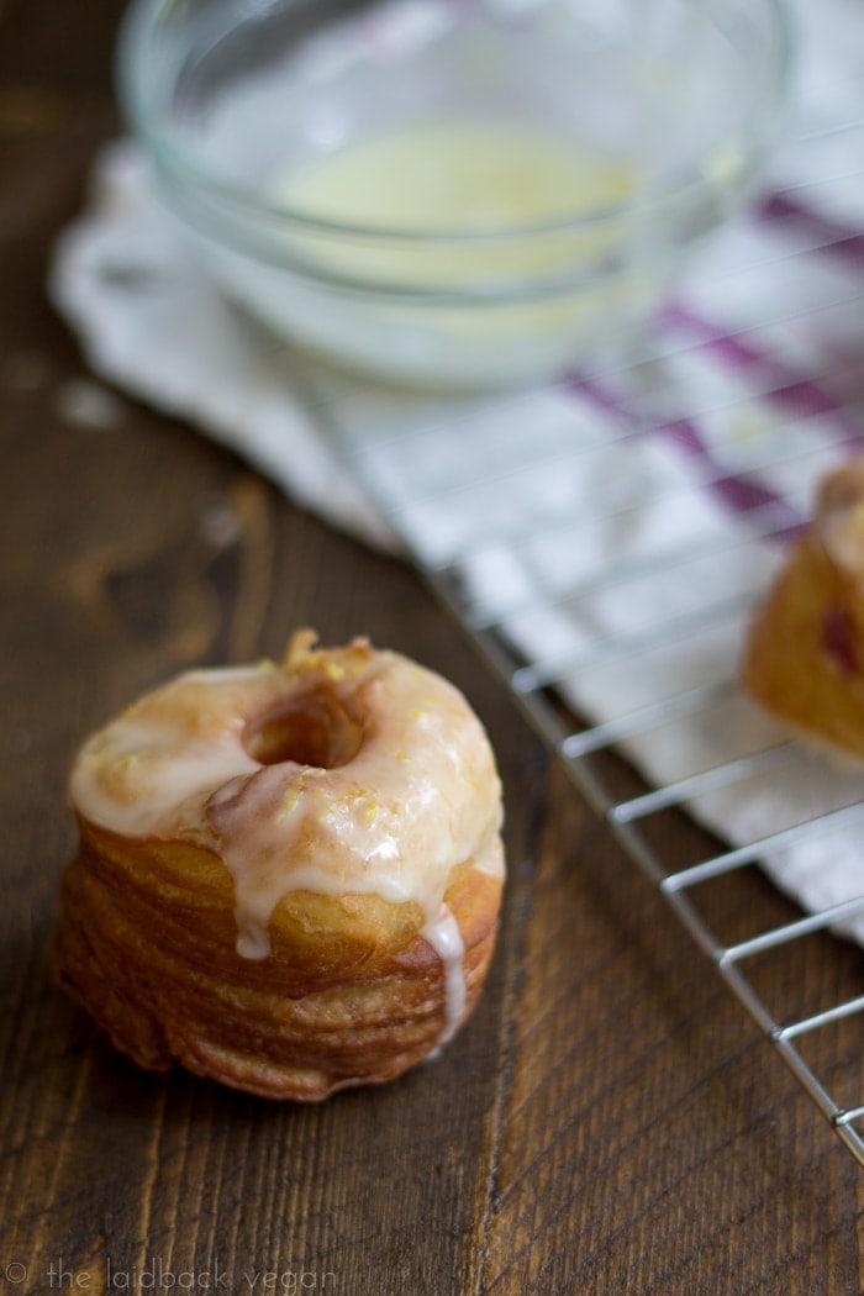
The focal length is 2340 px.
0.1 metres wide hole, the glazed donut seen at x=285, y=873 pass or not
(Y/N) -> Y
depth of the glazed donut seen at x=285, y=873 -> 38.3 centimetres
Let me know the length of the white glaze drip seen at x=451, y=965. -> 2.3 centimetres
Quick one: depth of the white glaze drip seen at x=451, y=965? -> 39.8 centimetres
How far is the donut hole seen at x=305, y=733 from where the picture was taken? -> 42.1 centimetres
